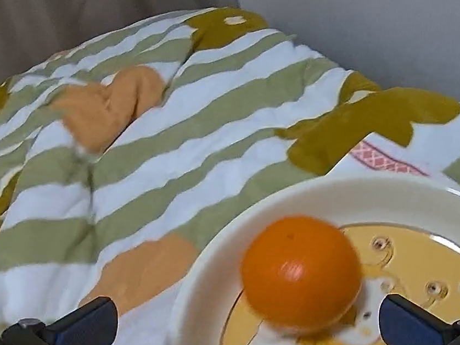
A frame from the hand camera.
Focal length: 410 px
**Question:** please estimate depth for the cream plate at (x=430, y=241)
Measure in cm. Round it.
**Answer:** 22 centimetres

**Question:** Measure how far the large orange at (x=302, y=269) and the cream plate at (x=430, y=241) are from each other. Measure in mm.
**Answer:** 95 millimetres

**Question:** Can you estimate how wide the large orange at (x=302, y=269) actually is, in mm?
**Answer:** 54 millimetres

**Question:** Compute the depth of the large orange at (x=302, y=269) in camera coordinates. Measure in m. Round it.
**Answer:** 0.18 metres

